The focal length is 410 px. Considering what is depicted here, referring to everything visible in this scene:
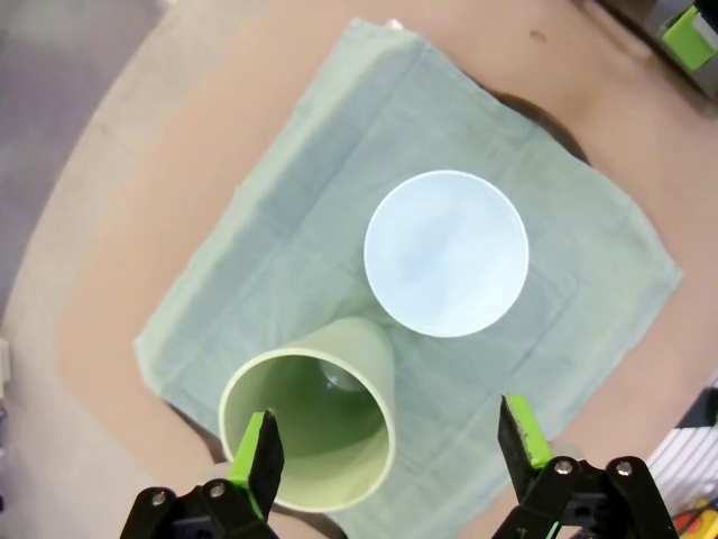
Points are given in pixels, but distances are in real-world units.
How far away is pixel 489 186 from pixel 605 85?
0.18 m

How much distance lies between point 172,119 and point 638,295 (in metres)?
0.46

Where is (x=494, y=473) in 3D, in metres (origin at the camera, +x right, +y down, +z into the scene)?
(0.120, 0.173, 0.317)

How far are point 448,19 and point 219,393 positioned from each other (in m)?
0.41

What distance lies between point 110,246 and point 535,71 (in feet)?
1.47

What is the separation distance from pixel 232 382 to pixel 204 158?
0.25m

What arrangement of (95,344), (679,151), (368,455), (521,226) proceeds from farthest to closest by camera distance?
(95,344)
(679,151)
(521,226)
(368,455)

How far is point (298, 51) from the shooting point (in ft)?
1.10

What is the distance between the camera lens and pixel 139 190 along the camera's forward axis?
1.196 feet

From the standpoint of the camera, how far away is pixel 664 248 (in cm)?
29.8

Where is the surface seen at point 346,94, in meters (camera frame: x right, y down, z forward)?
(-0.009, -0.145, 0.305)

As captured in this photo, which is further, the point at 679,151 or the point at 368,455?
the point at 679,151

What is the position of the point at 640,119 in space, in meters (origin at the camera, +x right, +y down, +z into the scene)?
(0.261, -0.144, 0.293)

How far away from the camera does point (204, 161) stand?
0.35m

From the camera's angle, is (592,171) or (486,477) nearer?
(592,171)

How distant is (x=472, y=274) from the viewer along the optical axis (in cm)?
27.2

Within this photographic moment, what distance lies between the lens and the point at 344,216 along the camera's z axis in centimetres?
33.1

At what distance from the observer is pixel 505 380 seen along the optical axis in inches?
12.47

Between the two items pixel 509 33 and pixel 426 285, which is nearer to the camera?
pixel 426 285

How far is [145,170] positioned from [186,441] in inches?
11.05

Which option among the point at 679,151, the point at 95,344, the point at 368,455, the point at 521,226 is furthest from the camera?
the point at 95,344

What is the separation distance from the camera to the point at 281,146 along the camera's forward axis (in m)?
0.33

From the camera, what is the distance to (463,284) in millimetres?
272
